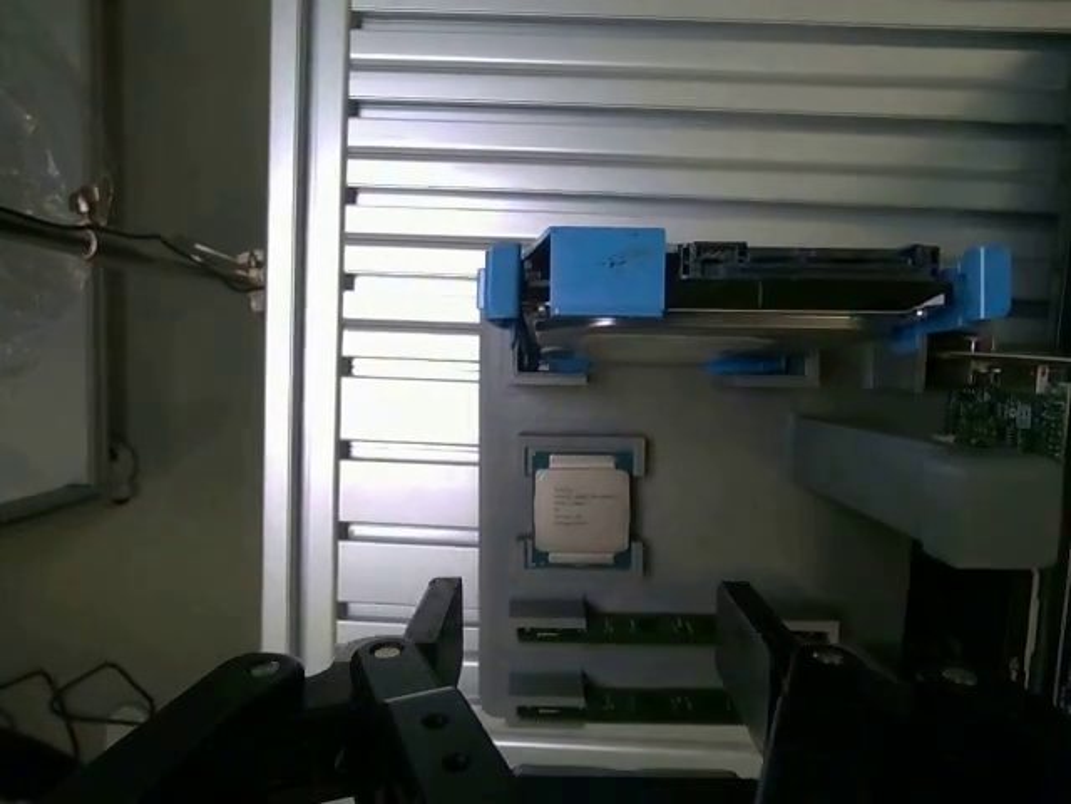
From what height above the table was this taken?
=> Roughly 31.0 centimeters
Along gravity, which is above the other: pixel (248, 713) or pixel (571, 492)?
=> Pixel (248, 713)
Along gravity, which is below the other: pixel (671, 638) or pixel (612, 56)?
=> Pixel (612, 56)
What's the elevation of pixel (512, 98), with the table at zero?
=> Roughly 0.0 centimeters
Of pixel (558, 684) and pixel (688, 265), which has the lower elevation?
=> Pixel (558, 684)
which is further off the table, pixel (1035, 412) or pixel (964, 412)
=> Pixel (1035, 412)
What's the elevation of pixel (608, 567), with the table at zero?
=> Roughly 1.7 centimeters
